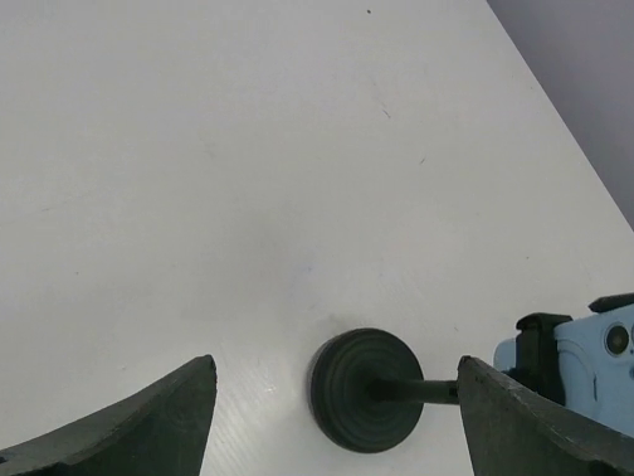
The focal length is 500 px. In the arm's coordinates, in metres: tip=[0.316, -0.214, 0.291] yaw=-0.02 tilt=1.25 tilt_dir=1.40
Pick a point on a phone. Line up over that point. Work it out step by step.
Phone: at (630, 359)
Where the gripper would land: (188, 434)
Gap right in the picture: about 0.151 m
Gap up in the picture: about 0.019 m
Picture right, in the arm's axes = (cos(yaw), sin(yaw)) = (cos(-0.02), sin(-0.02)) = (1.000, -0.020)
Picture up, in the arm's axes = (-sin(yaw), cos(yaw)) = (0.020, 1.000)
Move = gap right * picture right + gap up * picture up = 0.151 * (1.000, -0.020) + 0.019 * (0.020, 1.000) = (0.151, 0.016) m
Goal = tip + move = (0.316, -0.214) + (0.151, 0.016) = (0.467, -0.198) m
Distance to move = sqrt(0.151^2 + 0.016^2) = 0.152 m
Lined up to begin with (within 0.02 m)? 0.152 >= 0.02, so no
